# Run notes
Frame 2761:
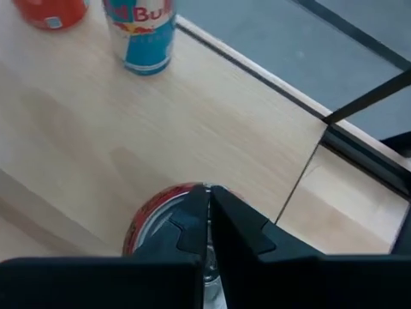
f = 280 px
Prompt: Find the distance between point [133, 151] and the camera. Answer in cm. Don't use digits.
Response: Twenty-three centimetres.

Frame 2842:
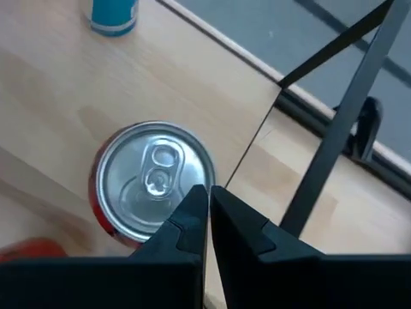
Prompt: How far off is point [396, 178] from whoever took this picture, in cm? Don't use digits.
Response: Thirty-four centimetres.

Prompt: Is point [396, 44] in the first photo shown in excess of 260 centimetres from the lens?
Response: Nope.

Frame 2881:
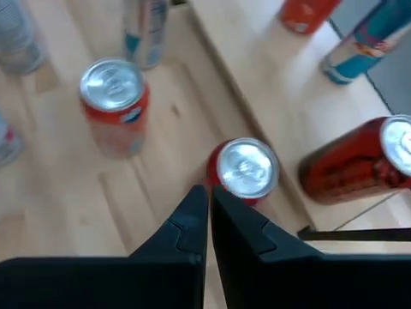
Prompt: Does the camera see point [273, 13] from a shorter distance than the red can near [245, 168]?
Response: Nope.

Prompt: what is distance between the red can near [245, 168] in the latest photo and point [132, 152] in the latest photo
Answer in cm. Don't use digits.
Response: Sixteen centimetres.

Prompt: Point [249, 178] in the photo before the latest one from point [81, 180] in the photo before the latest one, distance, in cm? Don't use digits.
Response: Seventeen centimetres.

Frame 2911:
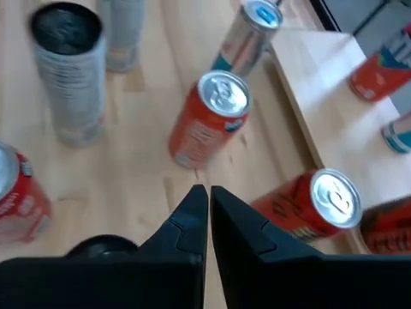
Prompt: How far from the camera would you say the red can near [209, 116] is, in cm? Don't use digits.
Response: Twenty-six centimetres.

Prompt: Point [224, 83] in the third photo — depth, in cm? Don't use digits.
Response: Forty-one centimetres.

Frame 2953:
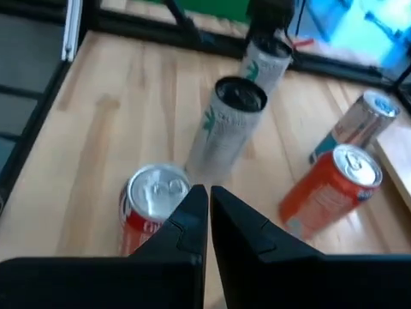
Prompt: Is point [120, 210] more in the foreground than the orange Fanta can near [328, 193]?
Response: Yep.

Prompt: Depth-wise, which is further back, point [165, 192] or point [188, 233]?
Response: Point [165, 192].

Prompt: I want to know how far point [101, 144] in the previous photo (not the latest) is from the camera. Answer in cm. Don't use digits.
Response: Thirty-four centimetres.

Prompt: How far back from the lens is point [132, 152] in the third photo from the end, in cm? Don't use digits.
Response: Thirty-four centimetres.

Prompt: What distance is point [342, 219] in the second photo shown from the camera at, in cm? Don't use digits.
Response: Thirty-three centimetres.

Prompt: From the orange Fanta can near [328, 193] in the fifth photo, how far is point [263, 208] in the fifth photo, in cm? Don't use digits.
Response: Ten centimetres.

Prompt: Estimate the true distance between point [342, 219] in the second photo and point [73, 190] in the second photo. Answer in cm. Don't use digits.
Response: Twenty-nine centimetres.

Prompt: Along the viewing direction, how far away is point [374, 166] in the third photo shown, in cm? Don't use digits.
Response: Twenty-four centimetres.

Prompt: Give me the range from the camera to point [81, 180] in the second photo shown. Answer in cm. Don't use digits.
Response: Twenty-three centimetres.

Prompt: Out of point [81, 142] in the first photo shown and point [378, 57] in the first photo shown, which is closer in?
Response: Point [81, 142] in the first photo shown.

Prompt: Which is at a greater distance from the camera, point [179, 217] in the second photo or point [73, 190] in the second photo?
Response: Point [73, 190] in the second photo.

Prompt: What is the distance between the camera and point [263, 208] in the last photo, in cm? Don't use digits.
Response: Thirty-nine centimetres.

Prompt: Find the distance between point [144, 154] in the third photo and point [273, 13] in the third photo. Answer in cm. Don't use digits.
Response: Twenty-eight centimetres.

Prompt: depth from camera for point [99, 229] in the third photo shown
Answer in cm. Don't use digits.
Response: Thirty-one centimetres.

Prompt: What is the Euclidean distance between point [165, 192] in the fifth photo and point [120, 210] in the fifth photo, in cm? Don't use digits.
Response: Four centimetres.

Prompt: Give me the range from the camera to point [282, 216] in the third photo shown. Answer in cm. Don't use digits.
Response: Thirty-seven centimetres.

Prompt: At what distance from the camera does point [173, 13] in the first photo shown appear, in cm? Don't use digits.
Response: Nineteen centimetres.

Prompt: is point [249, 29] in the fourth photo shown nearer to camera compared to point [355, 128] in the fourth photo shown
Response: Yep.

